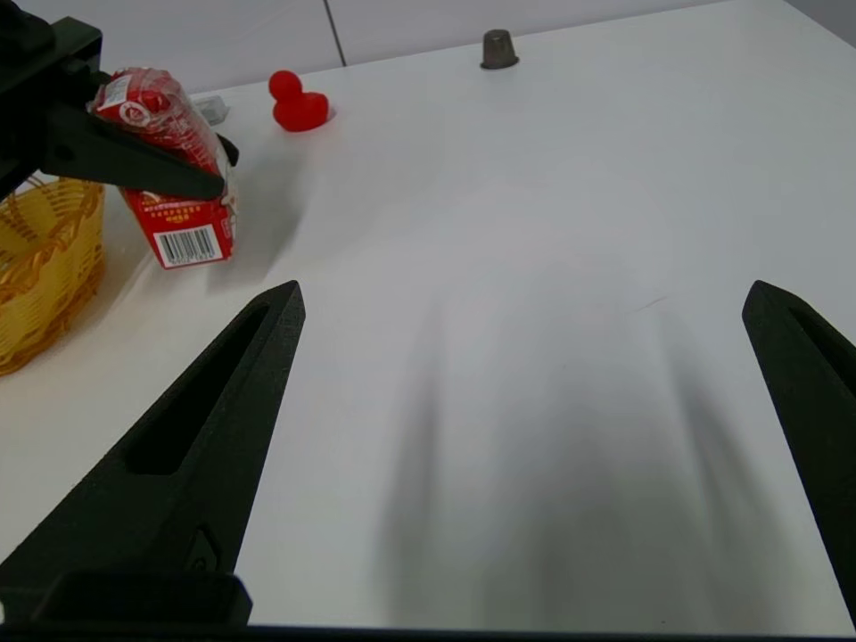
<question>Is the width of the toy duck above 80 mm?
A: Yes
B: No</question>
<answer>B</answer>
